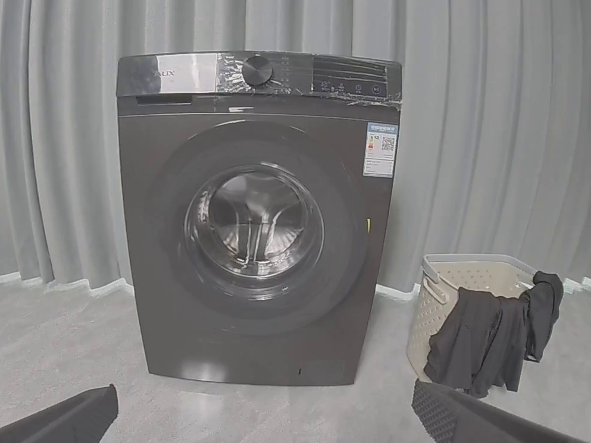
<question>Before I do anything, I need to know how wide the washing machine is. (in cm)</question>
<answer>57.7 cm</answer>
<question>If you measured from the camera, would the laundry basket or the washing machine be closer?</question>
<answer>the washing machine</answer>
